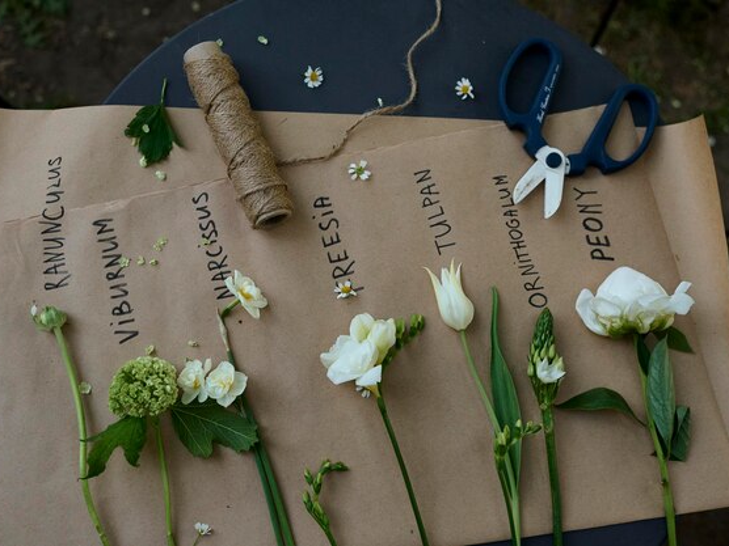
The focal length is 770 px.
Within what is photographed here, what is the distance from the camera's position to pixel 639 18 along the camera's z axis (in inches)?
55.5

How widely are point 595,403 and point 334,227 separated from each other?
31 cm

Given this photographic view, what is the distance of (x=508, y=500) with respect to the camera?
0.74 metres

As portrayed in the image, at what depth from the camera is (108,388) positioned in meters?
0.76

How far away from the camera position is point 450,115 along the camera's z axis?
0.83m

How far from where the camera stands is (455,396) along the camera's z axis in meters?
0.78

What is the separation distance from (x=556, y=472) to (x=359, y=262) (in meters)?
0.28

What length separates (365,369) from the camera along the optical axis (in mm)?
713

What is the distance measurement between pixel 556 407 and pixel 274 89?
44 centimetres

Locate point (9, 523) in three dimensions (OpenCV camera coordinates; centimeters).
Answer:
(-34, 24, 73)

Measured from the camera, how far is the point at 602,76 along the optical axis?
2.77ft

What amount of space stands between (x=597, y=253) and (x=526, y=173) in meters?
0.11

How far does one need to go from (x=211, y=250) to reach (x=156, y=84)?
0.62 ft

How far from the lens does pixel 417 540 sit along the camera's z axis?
76cm

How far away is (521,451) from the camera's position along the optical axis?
2.52ft

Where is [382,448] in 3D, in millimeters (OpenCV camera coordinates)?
(18, 174, 768)

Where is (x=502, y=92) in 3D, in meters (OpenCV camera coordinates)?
(0.15, -0.19, 0.81)

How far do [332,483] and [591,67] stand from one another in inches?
20.5
